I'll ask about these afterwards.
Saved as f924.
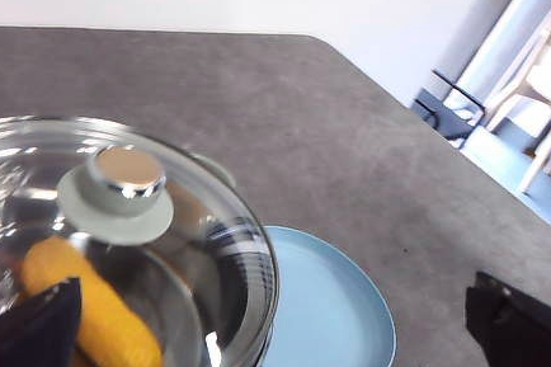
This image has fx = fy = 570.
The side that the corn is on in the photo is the left.
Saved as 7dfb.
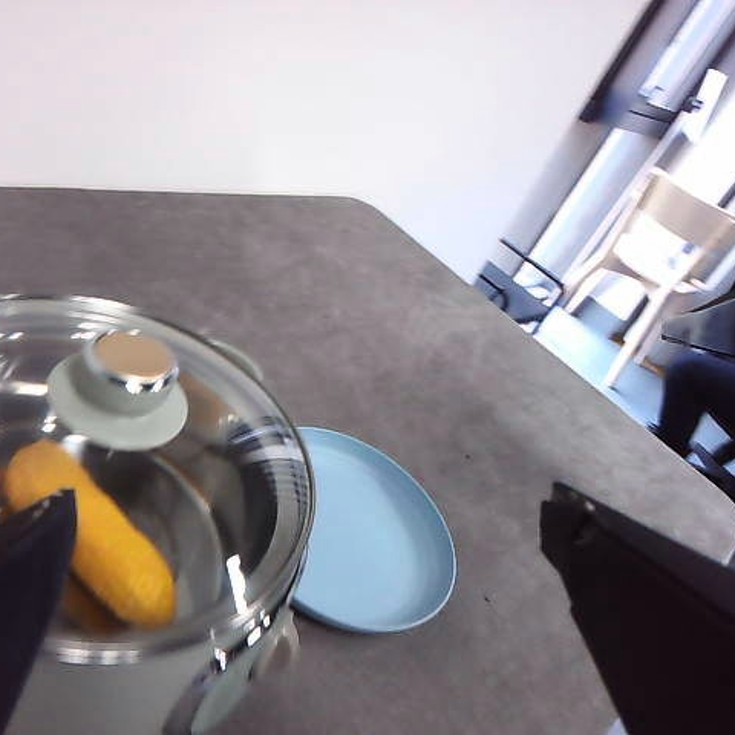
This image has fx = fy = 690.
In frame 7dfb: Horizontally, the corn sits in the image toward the left.
